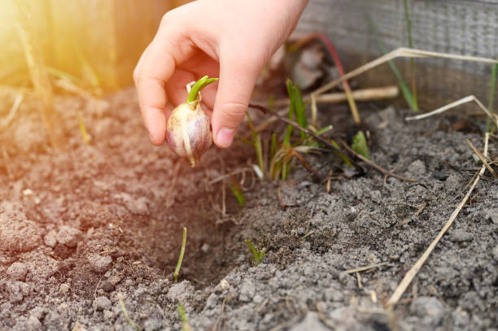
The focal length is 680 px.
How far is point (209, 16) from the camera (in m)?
0.343
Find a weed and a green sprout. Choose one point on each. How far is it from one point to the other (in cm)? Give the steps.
Weed: pixel (491, 97), depth: about 39.8 cm
Green sprout: pixel (393, 67), depth: about 42.3 cm
Difference across the image: about 5.6 cm
Depth difference = 42.3 - 39.8 = 2.5 cm
Straight-line distance = sqrt(difference across the image^2 + depth difference^2) = sqrt(5.6^2 + 2.5^2) = 6.1 cm
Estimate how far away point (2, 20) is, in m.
0.480
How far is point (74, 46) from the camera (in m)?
0.494
